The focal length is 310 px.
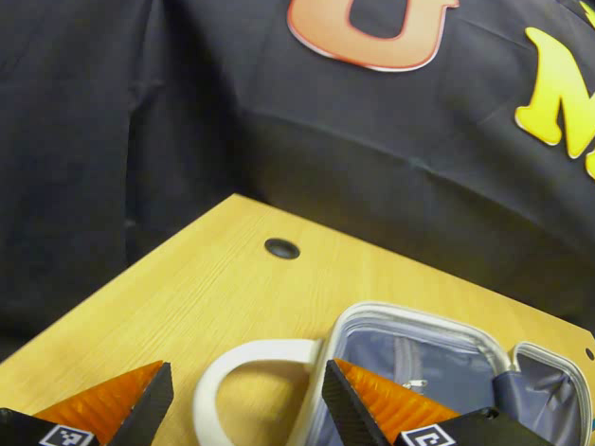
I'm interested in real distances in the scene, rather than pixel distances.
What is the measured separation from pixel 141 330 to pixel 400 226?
0.436 meters

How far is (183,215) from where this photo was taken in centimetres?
56.4

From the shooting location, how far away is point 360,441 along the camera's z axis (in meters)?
0.078

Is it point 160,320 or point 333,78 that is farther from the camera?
point 333,78

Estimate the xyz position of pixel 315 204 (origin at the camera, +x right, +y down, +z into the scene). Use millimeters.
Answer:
(31, -37, 518)

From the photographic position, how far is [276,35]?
1.352ft

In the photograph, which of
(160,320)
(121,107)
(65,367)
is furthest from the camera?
(121,107)

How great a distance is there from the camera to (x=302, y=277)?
1.126ft

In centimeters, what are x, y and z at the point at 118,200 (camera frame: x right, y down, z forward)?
(-33.2, -5.4, 49.3)

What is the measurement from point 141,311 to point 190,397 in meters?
0.094

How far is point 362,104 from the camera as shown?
0.438 meters

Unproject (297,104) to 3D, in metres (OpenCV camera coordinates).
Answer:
(0.005, -0.218, 0.455)

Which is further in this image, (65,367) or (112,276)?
(112,276)

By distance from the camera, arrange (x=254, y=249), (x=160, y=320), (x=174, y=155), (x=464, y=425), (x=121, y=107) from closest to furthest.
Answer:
(x=464, y=425) → (x=160, y=320) → (x=254, y=249) → (x=121, y=107) → (x=174, y=155)

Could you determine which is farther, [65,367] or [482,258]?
[482,258]

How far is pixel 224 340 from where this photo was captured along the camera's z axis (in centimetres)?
21.6

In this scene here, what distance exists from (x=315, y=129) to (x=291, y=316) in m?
0.336

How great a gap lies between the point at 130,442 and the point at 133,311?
164mm

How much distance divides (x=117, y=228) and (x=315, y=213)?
37.9 centimetres

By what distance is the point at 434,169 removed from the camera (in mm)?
452

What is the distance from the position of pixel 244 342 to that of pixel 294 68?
0.450 meters

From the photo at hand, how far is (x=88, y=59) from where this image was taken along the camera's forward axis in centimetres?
34.5

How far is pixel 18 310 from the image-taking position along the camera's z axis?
1.277 feet
